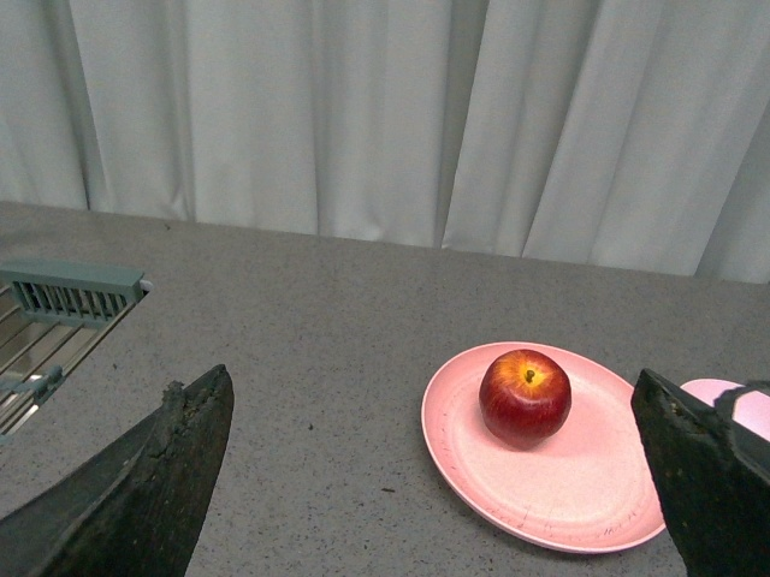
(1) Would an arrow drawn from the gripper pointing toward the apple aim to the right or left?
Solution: Right.
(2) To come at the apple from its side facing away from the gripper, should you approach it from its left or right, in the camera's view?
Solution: Right.
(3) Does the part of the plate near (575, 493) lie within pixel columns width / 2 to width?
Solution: Yes.
